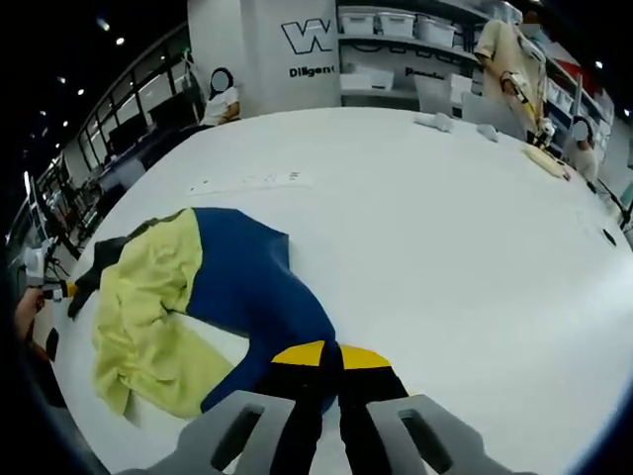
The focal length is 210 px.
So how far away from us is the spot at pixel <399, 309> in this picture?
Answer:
Around 177 mm.
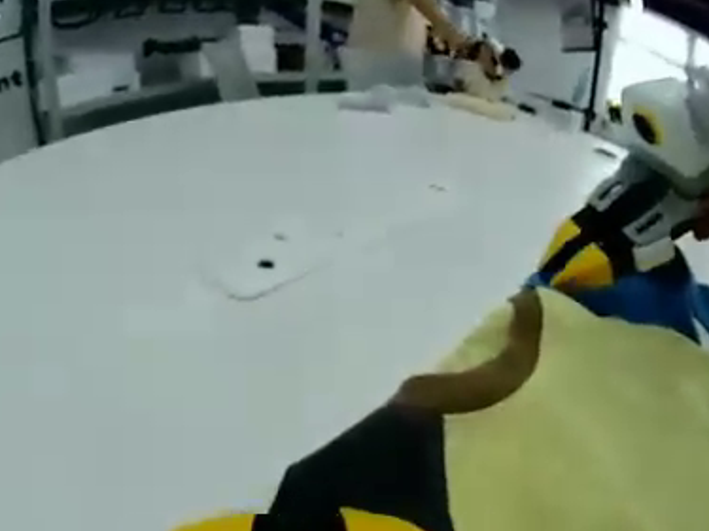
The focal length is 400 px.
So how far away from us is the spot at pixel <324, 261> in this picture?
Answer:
Around 250 mm.
